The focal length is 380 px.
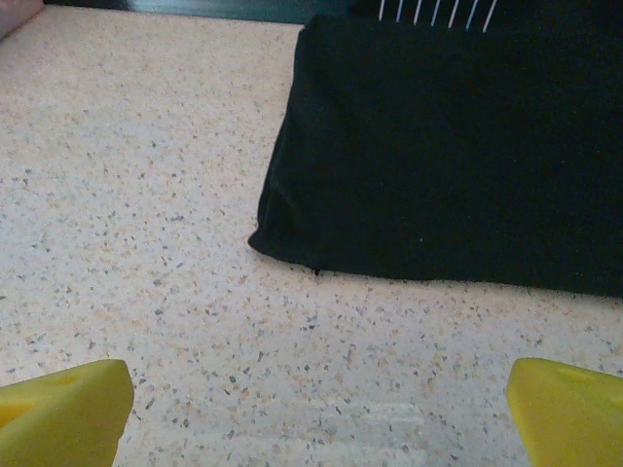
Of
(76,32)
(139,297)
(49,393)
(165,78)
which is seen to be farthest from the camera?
(76,32)

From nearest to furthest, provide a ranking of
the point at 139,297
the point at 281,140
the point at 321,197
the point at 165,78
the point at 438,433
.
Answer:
the point at 438,433 < the point at 139,297 < the point at 321,197 < the point at 281,140 < the point at 165,78

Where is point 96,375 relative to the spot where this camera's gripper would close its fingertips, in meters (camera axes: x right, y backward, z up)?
(-0.048, 0.011, 0.005)

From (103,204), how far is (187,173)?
2.09 inches

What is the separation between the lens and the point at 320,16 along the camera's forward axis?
0.295 metres

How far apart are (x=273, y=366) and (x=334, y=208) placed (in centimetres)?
8.8

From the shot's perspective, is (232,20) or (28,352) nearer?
(28,352)

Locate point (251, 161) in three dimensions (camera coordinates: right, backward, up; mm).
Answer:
(-42, -258, 51)

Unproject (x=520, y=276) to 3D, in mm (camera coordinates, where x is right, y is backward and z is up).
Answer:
(109, -199, -21)

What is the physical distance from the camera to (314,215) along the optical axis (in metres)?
0.206

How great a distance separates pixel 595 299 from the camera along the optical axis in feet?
0.666

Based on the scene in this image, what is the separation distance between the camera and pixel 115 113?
285 millimetres

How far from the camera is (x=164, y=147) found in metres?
0.264

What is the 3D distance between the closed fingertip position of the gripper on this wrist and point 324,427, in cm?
7.7

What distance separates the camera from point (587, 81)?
261 millimetres

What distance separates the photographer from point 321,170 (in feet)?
0.737

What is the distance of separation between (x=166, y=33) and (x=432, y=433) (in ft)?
1.333

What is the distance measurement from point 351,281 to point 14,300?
0.168m

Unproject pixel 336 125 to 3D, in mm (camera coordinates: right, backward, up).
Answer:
(15, -246, 73)

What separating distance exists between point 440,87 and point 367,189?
0.359 ft

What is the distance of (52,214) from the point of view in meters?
0.220

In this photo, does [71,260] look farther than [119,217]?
No

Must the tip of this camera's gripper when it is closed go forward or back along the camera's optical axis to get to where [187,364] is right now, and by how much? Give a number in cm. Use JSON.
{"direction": "forward", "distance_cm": 7.7}

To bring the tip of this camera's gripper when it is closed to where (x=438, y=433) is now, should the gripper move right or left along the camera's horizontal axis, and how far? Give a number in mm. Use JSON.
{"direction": "right", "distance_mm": 51}

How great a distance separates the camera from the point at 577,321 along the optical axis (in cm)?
19.4

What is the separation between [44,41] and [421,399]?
0.431 meters

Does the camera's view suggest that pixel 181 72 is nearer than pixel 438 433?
No
